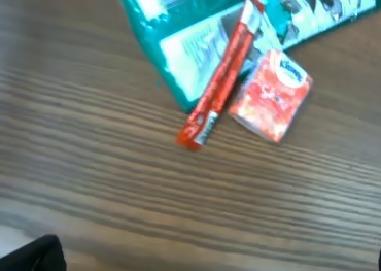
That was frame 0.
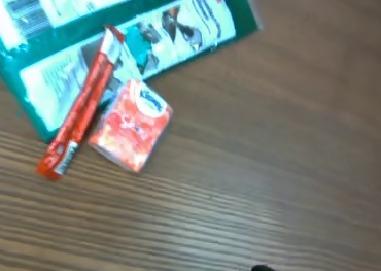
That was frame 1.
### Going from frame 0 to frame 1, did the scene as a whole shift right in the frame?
No

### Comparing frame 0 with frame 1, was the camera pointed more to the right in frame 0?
No

